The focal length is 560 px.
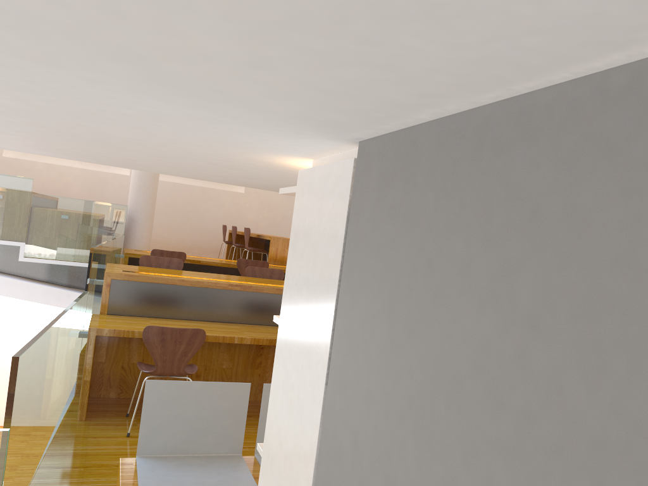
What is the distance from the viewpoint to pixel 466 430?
64 cm

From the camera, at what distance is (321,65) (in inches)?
23.9

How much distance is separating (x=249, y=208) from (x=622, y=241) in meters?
11.1

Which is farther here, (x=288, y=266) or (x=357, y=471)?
(x=288, y=266)

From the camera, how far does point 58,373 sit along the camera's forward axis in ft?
10.4

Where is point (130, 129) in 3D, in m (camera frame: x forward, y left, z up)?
(1.25, 0.43, 0.25)

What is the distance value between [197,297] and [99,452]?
1.44 m

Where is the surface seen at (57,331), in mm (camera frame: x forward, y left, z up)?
(2957, 1402, -465)

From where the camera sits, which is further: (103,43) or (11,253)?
(11,253)

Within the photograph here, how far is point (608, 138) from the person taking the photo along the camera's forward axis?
19.7 inches

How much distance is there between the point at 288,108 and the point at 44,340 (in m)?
2.27

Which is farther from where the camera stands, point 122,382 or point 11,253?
point 11,253

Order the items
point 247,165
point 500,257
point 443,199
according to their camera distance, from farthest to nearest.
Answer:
point 247,165 → point 443,199 → point 500,257

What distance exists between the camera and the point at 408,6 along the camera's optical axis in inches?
17.0

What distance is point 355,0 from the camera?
0.43m

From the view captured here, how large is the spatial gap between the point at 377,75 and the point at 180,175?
188 cm

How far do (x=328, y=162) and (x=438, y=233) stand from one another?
21.6 inches

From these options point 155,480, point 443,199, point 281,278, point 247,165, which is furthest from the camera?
point 281,278

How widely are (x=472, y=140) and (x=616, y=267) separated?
10.8 inches

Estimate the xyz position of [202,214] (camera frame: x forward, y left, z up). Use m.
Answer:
(11.04, 2.40, 0.55)

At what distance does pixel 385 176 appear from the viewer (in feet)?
2.99

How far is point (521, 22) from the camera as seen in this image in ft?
1.43

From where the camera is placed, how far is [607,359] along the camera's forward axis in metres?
0.47
